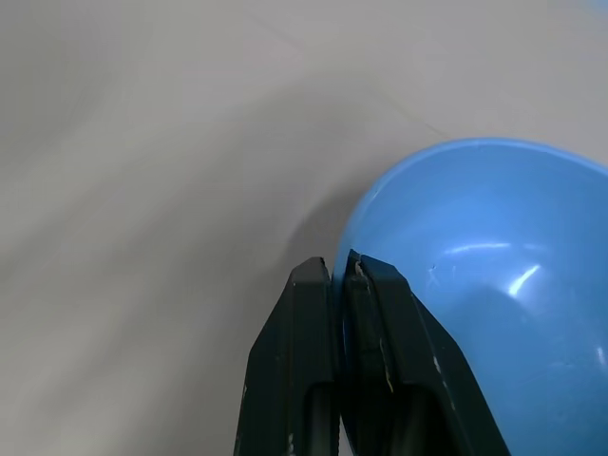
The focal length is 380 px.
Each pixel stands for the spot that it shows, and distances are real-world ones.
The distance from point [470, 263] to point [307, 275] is 9 cm.
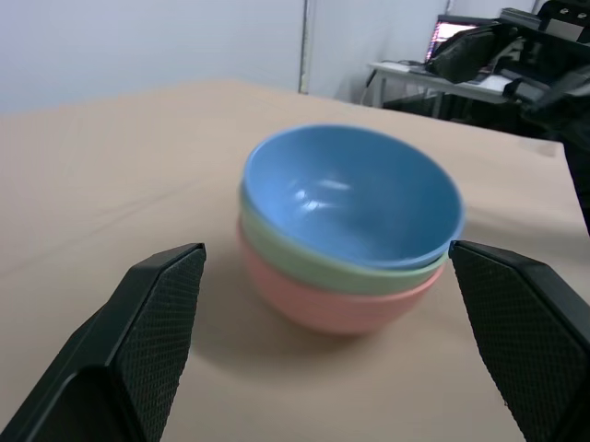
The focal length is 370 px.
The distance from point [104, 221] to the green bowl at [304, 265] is 24 cm.
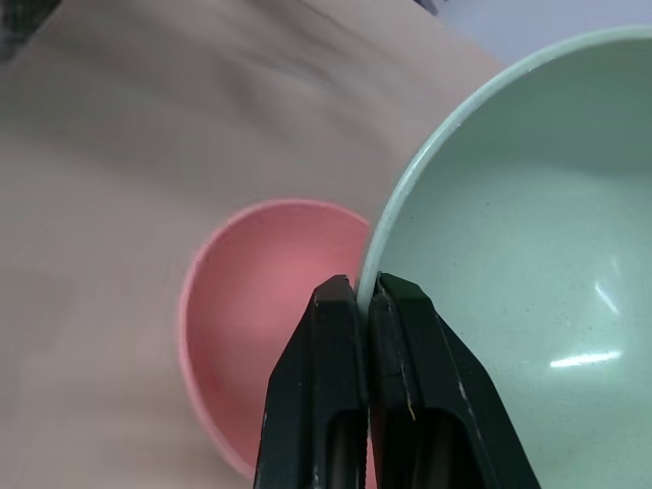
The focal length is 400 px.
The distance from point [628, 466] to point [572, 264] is 7 cm.
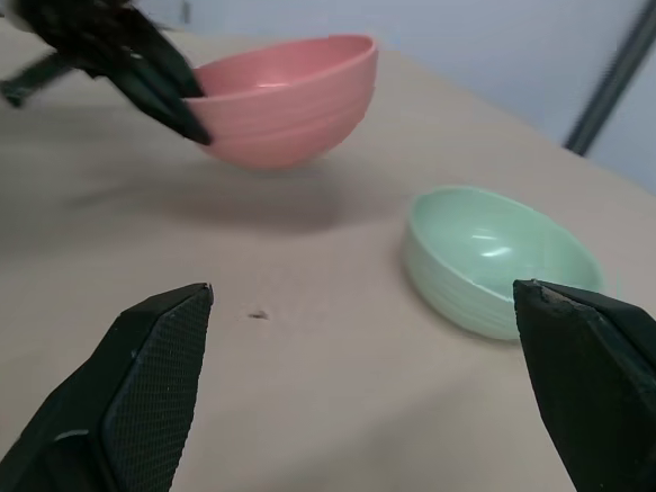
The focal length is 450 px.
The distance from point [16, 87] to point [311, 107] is 18 cm.
